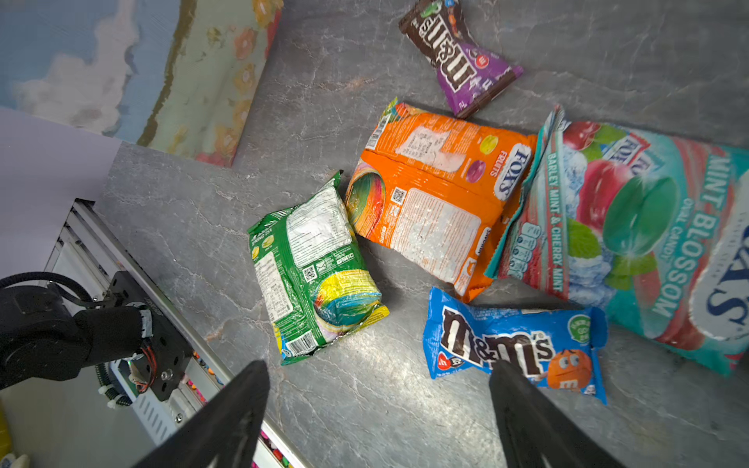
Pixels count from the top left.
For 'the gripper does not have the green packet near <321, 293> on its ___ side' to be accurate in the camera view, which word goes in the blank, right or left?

Right

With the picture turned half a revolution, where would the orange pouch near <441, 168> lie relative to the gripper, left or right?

Left

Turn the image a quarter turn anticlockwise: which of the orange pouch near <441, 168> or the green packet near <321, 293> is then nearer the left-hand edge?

The orange pouch

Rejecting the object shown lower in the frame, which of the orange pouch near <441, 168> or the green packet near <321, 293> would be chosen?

The orange pouch

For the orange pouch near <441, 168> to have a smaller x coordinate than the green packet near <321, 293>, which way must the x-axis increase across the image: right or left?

Left

